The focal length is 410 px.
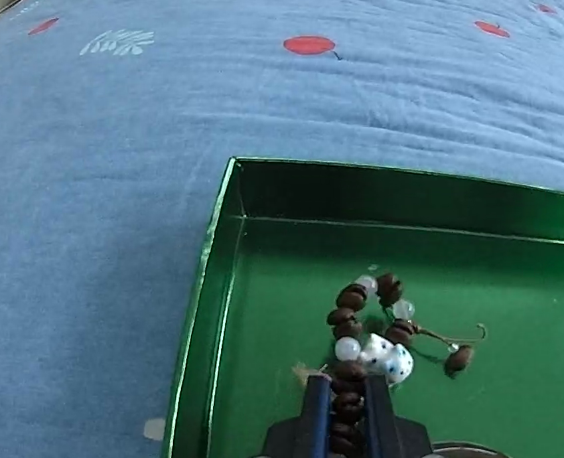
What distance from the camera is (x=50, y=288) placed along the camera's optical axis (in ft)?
0.532

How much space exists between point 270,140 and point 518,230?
5.39 inches

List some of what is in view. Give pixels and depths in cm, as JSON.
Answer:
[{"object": "small white spotted ceramic charm", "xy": [394, 360], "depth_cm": 12.2}, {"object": "blue quilted cover", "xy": [84, 163], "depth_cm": 21.9}]

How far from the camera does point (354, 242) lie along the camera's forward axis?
171 millimetres

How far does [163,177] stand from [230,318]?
0.302 ft

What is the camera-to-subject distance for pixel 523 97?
281mm

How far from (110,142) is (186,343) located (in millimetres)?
166

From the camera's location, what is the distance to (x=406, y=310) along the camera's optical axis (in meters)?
0.139

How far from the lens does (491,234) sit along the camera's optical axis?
0.562ft

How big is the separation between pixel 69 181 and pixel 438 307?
0.652ft

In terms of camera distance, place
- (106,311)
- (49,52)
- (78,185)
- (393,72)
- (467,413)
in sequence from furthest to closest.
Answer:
(49,52)
(393,72)
(78,185)
(106,311)
(467,413)

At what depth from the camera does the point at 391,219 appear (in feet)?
0.568

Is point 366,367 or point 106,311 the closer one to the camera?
point 366,367

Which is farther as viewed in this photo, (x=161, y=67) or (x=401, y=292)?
(x=161, y=67)

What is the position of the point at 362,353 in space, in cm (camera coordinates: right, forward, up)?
(2.5, 12.5, -3.9)

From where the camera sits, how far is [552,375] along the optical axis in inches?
4.99

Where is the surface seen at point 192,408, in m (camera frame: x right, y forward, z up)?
(-0.027, 0.109, -0.051)

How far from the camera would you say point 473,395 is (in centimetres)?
12.5
